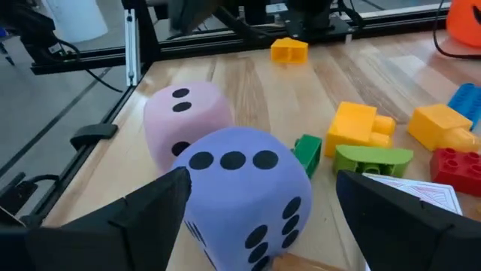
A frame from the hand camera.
Prompt: In the OpenGL convention, where the camera looks down the negative z axis, which object has a z value nearer to zero, the red block located at (455, 165) or the die located at (248, 208)?
1) the red block
2) the die
Response: 2) the die

Prompt: Suppose the image is rotated so its left edge becomes the top edge. Would the red block located at (455, 165) be above or below the die located at (248, 208)?
1) below
2) above
Response: 1) below

Prompt: Fill the blank with right or left so the sentence is incorrect for the camera view: 'The gripper is not to the ___ of the blue block located at (464, 102).'
1) left
2) right
Response: 1) left

Prompt: Which word wrongly describes where the red block located at (455, 165) is relative to the die located at (248, 208), right or left?
1) left
2) right
Response: 1) left

Prompt: Assuming they are the same real size, which would fill less of this camera's frame, the die located at (248, 208) or the red block located at (455, 165)?
1) the die
2) the red block
Response: 2) the red block

Prompt: Should a planner that only sees the right half of the picture be able to grasp the blue block located at (464, 102)?
1) yes
2) no
Response: 1) yes

